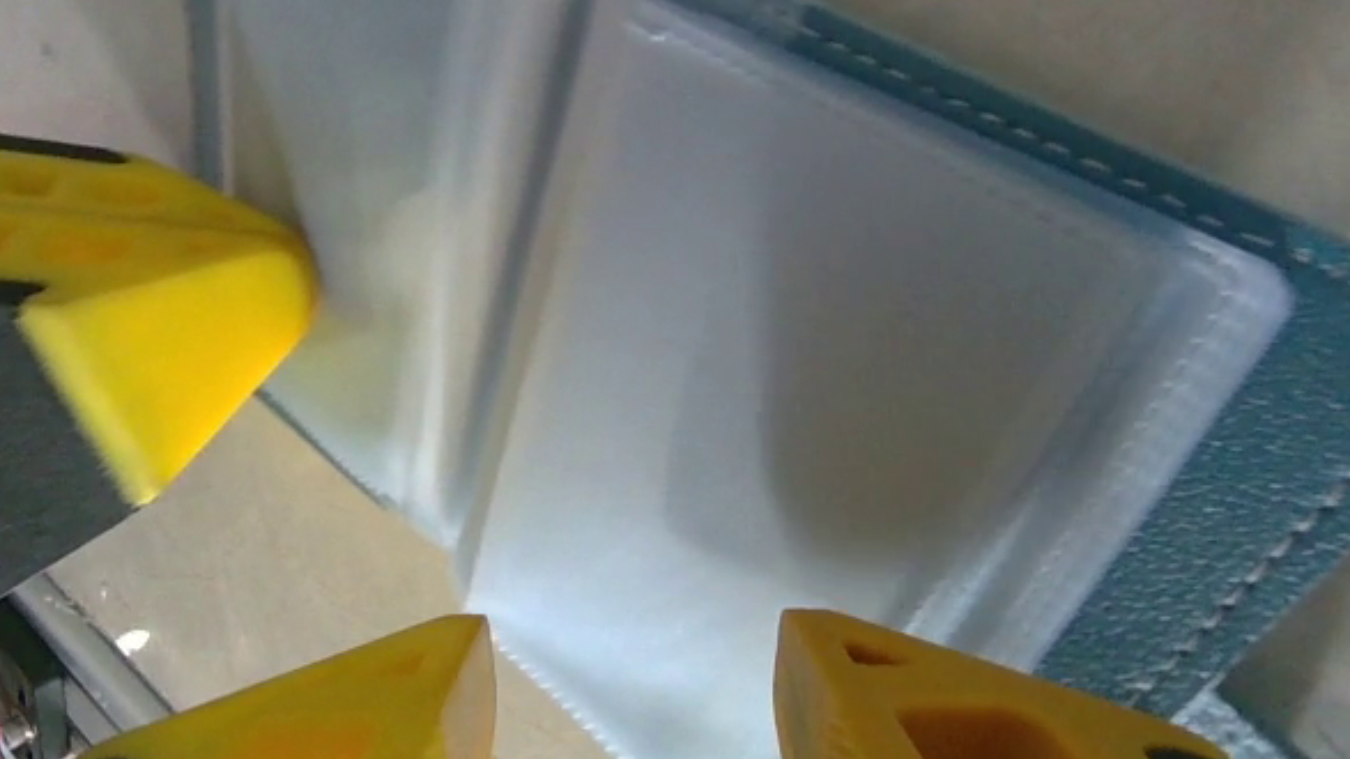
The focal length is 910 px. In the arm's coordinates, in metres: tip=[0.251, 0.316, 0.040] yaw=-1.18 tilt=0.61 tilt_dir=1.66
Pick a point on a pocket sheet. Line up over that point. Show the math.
Pocket sheet: pixel (812, 366)
Going straight down, the gripper lands at: (739, 557)
Error right in the image ≈ 0.009 m
Error up in the image ≈ 0.028 m
Image right, in the arm's axes = (cos(yaw), sin(yaw)) = (cos(-1.18), sin(-1.18)) = (0.381, -0.925)
Image up, in the arm's axes = (-sin(yaw), cos(yaw)) = (0.925, 0.381)
Move = error right × image right + error up × image up = 0.009 × (0.381, -0.925) + 0.028 × (0.925, 0.381) = (0.029, 0.002) m
Target = tip + move = (0.251, 0.316) + (0.029, 0.002) = (0.280, 0.318) m
Length of the move = √(0.029² + 0.002²) = 0.029 m
Lined up to begin with (within 0.02 m)? 0.029 ≥ 0.02, so no
